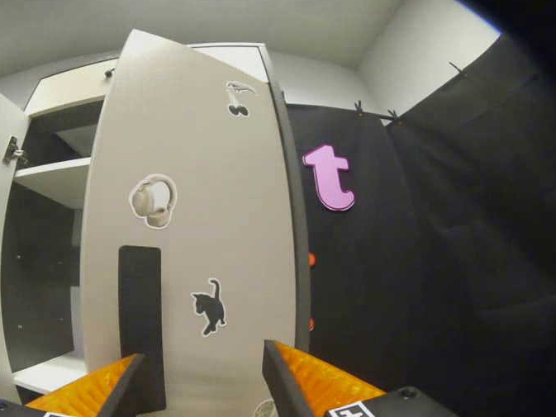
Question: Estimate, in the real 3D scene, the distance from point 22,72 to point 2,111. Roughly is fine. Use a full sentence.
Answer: Measured point to point, point 22,72 and point 2,111 are 2.11 metres apart.

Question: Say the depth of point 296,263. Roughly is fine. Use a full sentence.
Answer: Seen from the camera, point 296,263 lies at a depth of 0.33 metres.

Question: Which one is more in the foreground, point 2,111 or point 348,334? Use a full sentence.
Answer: Of point 2,111 and point 348,334, the one in front from the camera's view is point 2,111.

